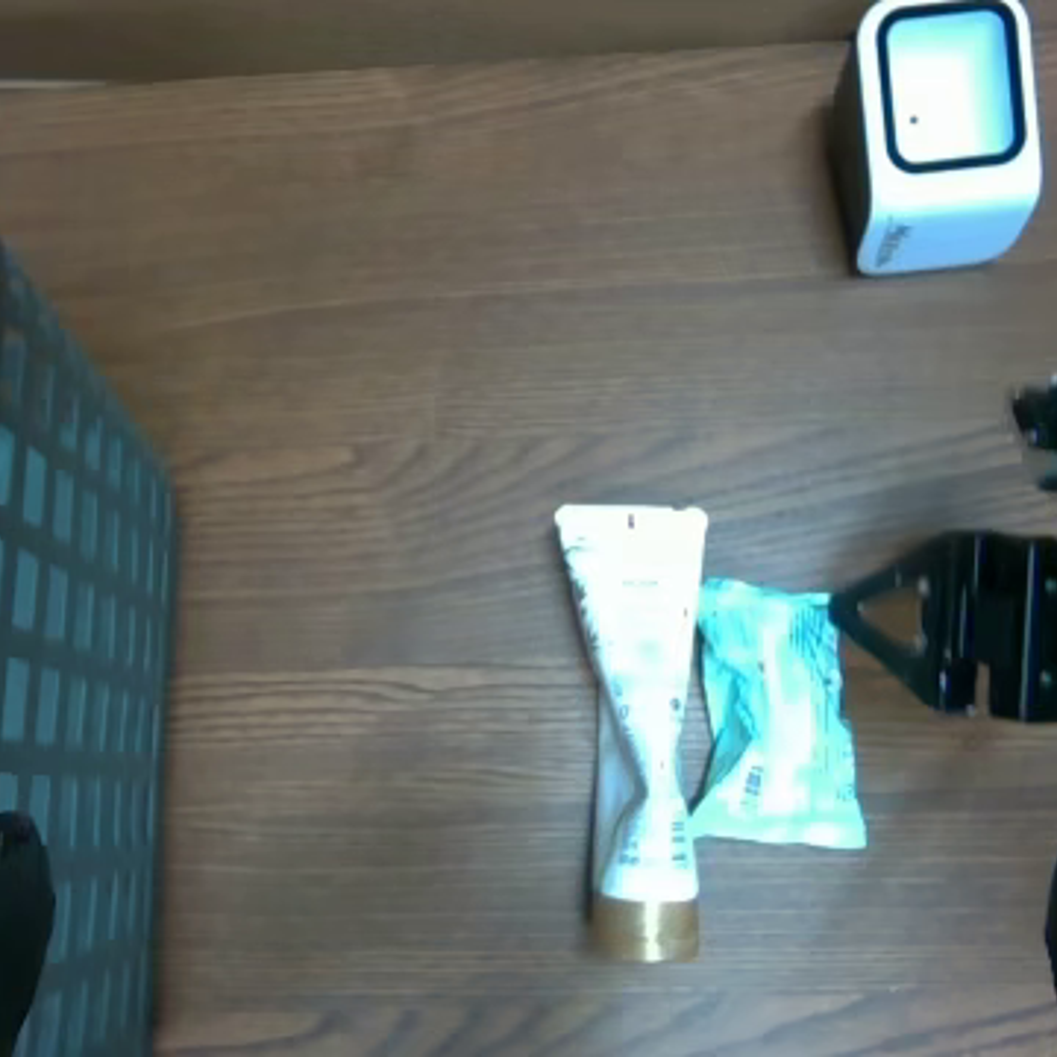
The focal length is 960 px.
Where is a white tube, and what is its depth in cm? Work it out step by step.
Position in the image: (629, 544)
Endpoints: (631, 509), (631, 958)
Apparent span = 958 − 509 = 449 px
Real span ≈ 20.8 cm
Distance = focal length × real span / apparent span = 960 × 20.8 / 449 = 44.5 cm
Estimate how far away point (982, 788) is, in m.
0.47
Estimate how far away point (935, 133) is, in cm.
48.5
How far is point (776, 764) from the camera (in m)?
0.44
